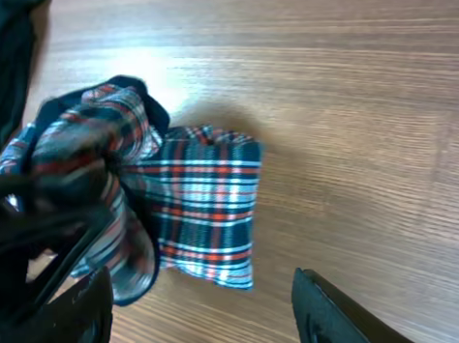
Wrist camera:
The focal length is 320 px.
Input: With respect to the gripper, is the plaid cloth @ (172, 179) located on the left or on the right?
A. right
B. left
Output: B. left
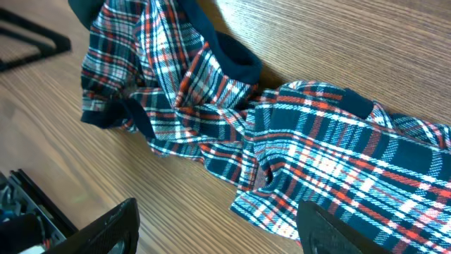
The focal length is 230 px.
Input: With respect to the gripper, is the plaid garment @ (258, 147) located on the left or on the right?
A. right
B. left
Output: A. right
